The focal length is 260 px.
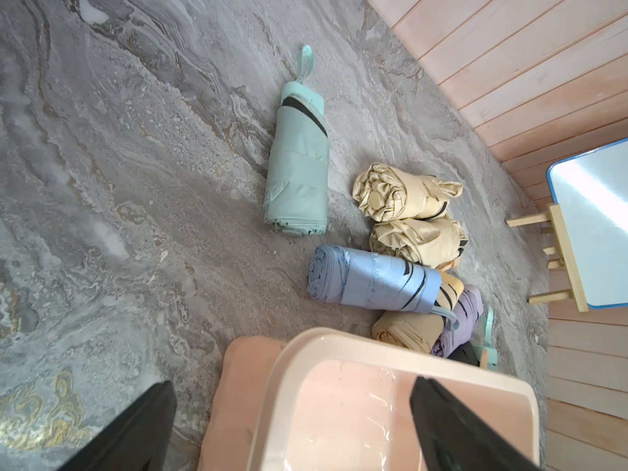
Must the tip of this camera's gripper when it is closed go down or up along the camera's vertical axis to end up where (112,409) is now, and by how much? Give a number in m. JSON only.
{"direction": "down", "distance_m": 0.071}

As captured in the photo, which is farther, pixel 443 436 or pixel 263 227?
pixel 263 227

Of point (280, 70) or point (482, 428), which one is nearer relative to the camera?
point (482, 428)

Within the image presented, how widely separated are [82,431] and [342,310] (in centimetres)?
25.4

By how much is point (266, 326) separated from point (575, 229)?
63.8 centimetres

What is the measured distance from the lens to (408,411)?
1.027ft

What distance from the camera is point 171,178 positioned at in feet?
0.748

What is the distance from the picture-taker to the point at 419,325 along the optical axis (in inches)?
12.76

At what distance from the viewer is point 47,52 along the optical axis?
0.614 feet

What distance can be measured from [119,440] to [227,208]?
0.211m

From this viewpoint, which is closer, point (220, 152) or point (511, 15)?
point (220, 152)

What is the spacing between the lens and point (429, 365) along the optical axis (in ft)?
0.597

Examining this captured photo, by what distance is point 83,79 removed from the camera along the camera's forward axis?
0.651ft

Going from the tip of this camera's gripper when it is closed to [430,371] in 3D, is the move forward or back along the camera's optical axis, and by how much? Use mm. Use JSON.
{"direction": "forward", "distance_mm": 89}

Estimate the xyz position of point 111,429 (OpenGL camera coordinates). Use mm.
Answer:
(-54, -48, -65)

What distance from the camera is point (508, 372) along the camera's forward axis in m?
0.550

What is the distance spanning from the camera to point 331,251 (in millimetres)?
273

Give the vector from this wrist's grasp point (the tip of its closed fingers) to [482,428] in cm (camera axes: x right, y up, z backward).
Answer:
(5.1, 0.6, 2.3)

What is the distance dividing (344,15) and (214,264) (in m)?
0.376

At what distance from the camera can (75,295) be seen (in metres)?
0.180

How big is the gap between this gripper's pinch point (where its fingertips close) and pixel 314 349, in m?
0.042

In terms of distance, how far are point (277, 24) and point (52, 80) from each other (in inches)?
9.36

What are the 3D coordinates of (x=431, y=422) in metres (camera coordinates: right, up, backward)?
(0.036, -0.054, -0.084)

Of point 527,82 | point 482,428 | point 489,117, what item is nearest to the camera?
point 482,428

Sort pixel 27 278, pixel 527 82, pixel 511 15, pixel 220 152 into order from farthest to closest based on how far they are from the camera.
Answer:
pixel 527 82 → pixel 511 15 → pixel 220 152 → pixel 27 278

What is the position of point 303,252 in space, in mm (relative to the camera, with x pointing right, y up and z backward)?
(-14, -19, -301)

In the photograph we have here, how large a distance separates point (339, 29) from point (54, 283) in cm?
42.6
